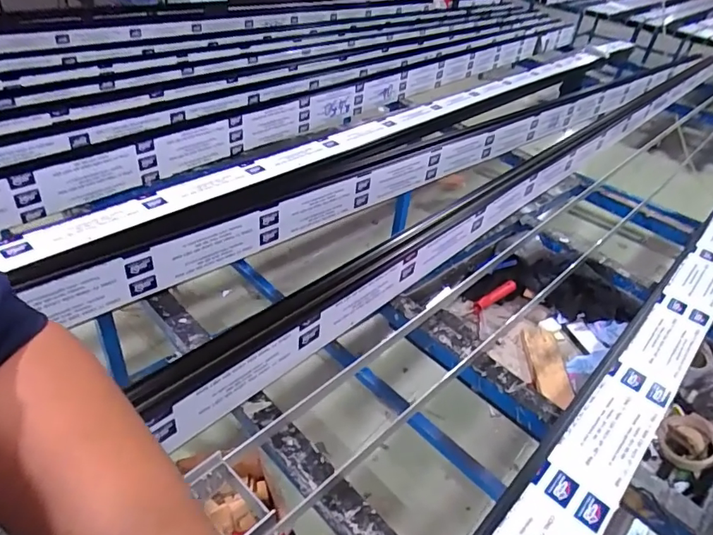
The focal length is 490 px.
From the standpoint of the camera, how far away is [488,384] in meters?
0.823

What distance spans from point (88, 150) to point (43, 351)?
91.6cm

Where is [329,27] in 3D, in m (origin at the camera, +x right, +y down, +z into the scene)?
(-0.117, -1.036, 2.127)

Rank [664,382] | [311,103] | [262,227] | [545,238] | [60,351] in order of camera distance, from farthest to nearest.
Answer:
[311,103] > [545,238] > [262,227] > [664,382] > [60,351]

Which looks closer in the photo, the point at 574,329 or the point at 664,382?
the point at 664,382

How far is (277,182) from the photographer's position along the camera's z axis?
3.667ft

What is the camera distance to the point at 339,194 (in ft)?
3.539

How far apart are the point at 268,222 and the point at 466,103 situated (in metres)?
1.115

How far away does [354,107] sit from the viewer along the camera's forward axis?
1627 millimetres

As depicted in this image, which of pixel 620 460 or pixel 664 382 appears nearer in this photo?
pixel 620 460

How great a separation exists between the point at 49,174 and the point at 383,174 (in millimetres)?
700

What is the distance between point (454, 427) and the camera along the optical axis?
1.761m

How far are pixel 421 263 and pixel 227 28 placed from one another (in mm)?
1529

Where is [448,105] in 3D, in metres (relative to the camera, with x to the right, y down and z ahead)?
(0.314, -0.553, 1.666)

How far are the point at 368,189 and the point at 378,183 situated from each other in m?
0.039

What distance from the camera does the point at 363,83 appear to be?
1.649 meters

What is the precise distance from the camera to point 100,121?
121.6cm

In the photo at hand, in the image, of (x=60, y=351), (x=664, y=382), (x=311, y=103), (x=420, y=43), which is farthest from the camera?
(x=420, y=43)

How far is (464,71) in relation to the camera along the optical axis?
2121 millimetres

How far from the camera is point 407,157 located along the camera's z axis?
4.021 feet

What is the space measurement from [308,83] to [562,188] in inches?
33.27

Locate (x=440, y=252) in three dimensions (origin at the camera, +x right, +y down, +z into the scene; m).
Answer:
(0.172, -0.032, 1.000)

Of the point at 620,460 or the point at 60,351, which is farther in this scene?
the point at 620,460
